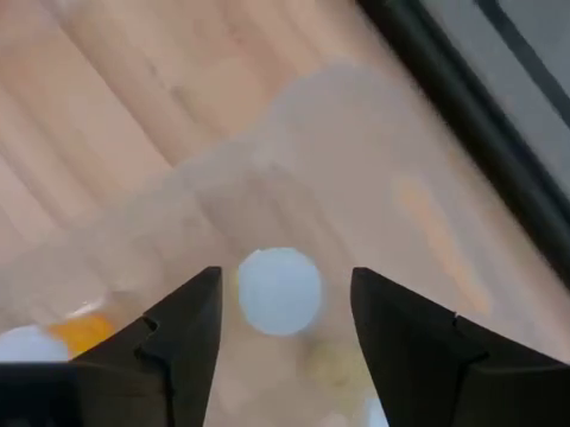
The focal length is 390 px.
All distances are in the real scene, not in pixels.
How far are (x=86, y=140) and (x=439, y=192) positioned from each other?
178mm

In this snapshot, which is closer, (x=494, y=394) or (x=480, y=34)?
(x=494, y=394)

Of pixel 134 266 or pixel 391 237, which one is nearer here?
pixel 134 266

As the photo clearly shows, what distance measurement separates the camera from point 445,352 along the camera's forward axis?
0.066 meters

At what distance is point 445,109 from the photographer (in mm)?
208

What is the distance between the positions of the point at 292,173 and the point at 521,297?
0.455 ft

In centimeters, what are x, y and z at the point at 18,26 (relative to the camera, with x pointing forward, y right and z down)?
(17.1, -12.4, -8.7)

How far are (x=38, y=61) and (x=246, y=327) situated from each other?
158 millimetres

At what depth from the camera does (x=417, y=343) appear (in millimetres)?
75

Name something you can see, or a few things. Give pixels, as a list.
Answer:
- white-capped bottle [280,288]

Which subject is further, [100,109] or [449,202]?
[449,202]

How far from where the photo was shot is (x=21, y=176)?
164 millimetres

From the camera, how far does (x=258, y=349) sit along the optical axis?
7.05 inches

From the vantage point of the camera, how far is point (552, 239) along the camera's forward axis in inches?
8.15

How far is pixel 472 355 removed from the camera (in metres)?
0.063

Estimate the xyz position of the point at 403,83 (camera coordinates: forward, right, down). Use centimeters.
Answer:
(21.0, 6.2, -6.9)

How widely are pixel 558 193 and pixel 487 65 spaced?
74 mm

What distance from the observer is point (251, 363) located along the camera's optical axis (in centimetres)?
17.8
